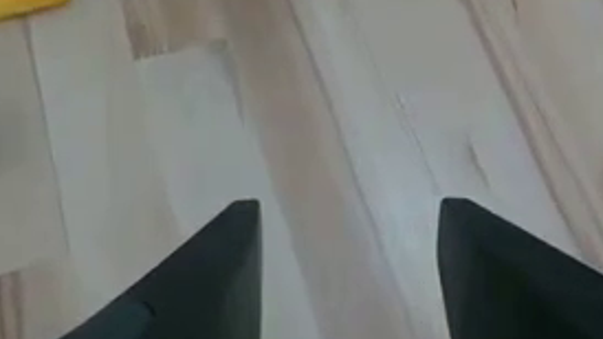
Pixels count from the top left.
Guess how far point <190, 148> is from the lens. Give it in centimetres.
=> 31.3 cm
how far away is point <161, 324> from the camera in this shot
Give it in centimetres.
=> 6.8 cm
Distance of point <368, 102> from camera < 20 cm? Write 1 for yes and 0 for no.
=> 0
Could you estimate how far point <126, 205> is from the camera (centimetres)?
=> 30.3 cm
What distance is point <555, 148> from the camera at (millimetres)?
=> 316 mm
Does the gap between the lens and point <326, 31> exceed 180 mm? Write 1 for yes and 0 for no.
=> 1
